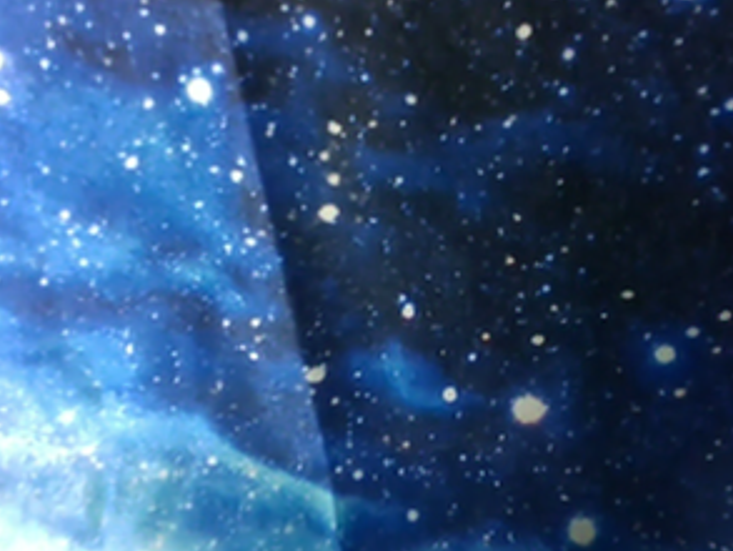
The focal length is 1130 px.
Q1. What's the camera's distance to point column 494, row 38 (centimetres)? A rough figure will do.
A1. Around 26 cm.

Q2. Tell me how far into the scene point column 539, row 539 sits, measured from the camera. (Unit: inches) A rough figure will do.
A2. Around 12 in.

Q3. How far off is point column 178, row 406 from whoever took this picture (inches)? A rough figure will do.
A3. Around 12 in.

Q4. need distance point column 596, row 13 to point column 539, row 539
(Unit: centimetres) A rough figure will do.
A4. Around 14 cm.

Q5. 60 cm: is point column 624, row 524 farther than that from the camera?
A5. Nope.

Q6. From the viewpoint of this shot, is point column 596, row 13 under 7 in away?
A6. Nope.

